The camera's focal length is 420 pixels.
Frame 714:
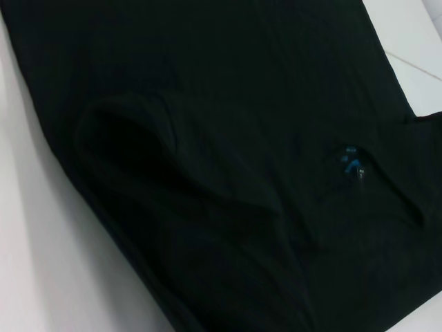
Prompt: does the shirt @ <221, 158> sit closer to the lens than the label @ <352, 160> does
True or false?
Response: True

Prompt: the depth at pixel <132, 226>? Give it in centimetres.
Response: Approx. 20.5 cm

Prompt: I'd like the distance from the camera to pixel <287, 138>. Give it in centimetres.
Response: Approx. 33.3 cm

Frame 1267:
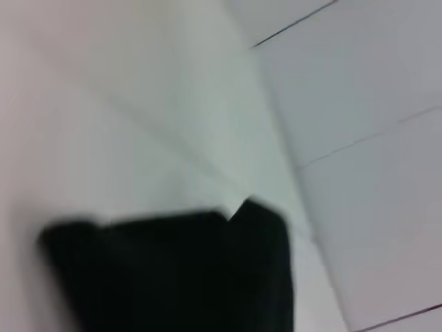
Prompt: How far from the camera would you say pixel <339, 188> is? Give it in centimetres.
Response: Approx. 92.3 cm

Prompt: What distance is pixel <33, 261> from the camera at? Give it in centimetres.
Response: Approx. 23.7 cm

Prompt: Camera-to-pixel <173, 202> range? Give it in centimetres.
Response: Approx. 41.3 cm

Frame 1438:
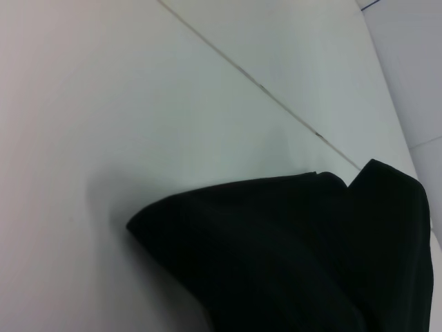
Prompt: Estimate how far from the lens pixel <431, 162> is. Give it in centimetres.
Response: Approx. 81.2 cm

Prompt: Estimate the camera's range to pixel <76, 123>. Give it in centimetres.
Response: Approx. 18.8 cm

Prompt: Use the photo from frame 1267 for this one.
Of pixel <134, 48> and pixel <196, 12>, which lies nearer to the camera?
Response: Pixel <134, 48>

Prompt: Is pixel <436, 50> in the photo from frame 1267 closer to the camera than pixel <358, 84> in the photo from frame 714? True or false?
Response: False

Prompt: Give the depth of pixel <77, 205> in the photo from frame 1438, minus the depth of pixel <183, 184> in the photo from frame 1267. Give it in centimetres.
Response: -27.7 cm

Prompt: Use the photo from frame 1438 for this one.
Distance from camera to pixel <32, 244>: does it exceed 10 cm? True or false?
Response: True

